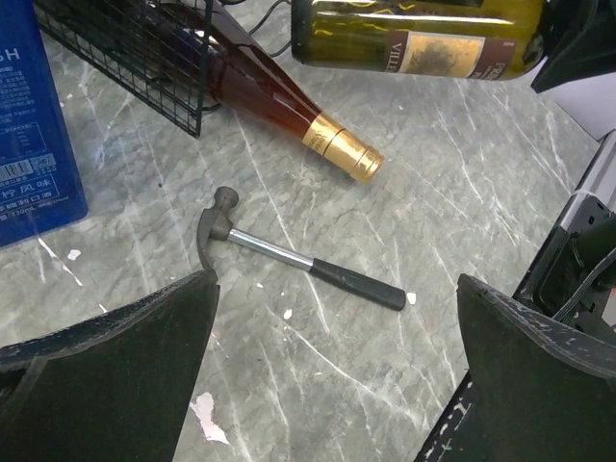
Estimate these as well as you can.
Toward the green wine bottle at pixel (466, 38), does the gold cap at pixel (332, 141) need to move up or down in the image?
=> up
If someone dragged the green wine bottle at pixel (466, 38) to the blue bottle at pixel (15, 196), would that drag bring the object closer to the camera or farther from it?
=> closer
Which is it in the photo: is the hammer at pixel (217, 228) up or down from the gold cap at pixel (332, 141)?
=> down
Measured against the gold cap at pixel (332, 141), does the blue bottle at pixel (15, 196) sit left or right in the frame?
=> left
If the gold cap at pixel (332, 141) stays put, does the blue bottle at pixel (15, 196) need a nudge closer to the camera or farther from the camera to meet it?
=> farther
